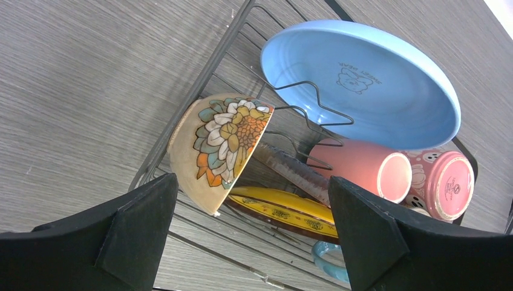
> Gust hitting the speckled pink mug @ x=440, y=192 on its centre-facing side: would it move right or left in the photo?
right
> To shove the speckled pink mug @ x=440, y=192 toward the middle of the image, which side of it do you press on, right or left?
right
